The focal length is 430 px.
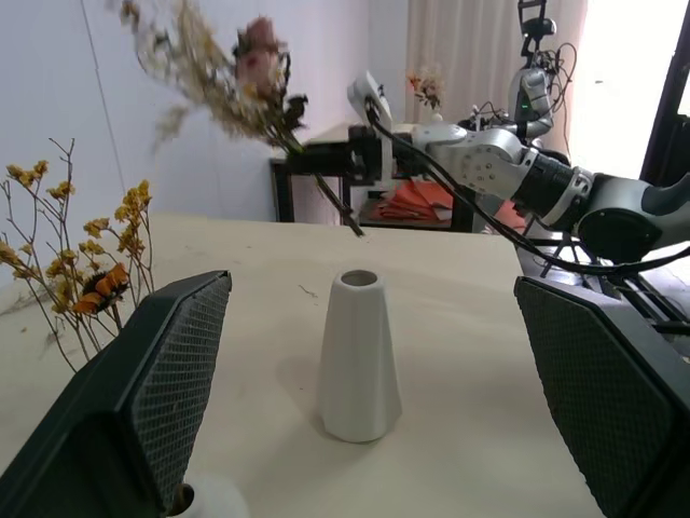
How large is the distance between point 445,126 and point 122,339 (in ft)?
1.355

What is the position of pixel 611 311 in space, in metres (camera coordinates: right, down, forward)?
(0.047, 0.009, 0.074)

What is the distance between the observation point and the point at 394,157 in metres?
0.414

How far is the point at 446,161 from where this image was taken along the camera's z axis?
0.420 meters

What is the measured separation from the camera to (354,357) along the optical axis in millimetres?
338

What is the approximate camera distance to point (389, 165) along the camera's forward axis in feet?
1.348

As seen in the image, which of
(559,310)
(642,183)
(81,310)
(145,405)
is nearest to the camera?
(145,405)

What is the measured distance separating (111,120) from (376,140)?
0.691 metres

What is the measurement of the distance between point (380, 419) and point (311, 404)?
9.3 centimetres

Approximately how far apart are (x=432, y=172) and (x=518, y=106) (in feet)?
4.030

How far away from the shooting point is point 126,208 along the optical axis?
10.08 inches

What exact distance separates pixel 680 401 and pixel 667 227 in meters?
0.383

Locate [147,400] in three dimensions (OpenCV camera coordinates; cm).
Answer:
(-2.8, 2.1, 6.2)

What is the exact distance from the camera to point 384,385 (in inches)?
13.64

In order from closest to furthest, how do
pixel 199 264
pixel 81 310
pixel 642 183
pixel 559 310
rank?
pixel 559 310, pixel 81 310, pixel 642 183, pixel 199 264

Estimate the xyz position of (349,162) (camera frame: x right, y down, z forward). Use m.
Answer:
(0.008, -0.094, 0.409)

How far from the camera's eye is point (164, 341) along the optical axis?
2.68 inches

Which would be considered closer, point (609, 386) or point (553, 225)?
point (609, 386)

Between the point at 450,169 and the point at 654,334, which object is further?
the point at 450,169

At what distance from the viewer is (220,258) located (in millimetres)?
762

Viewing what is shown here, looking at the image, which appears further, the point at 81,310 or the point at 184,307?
the point at 81,310

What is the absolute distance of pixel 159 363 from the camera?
6.6 centimetres

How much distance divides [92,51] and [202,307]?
3.030 ft
